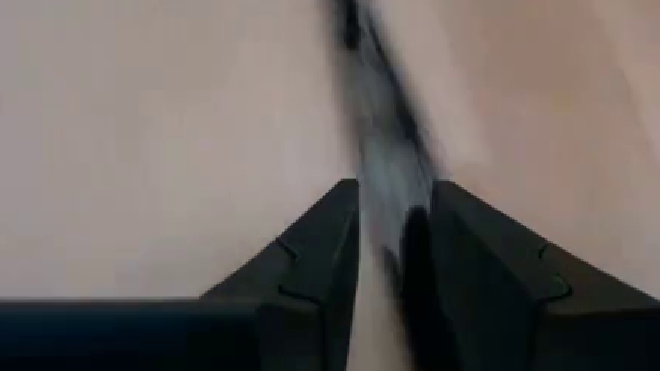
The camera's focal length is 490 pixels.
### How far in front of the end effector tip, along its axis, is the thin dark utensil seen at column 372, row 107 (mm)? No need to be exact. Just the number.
28

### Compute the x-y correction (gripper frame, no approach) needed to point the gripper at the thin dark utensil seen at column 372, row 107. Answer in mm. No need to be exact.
left: 5, then up: 12

